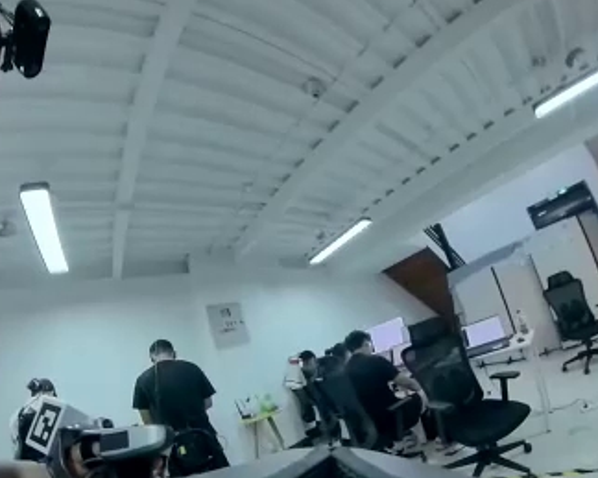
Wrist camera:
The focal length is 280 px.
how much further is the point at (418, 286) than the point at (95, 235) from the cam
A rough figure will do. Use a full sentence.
Along the optical axis, the point at (418, 286) lies beyond the point at (95, 235) by 2.7 meters.
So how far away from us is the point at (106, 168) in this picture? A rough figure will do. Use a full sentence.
The distance between the lens and the point at (106, 168) is 2.1 meters.
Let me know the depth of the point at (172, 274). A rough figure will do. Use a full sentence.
Judging by eye, the point at (172, 274) is 3.5 meters from the camera.
